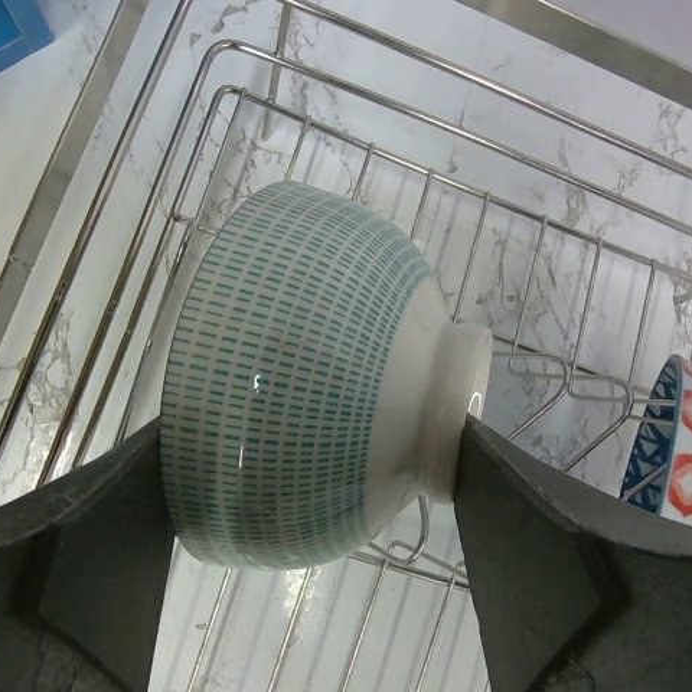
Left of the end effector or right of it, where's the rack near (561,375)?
Right.

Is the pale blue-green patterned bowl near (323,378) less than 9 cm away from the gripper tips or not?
Yes.

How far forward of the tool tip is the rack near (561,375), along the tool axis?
0.091 m.

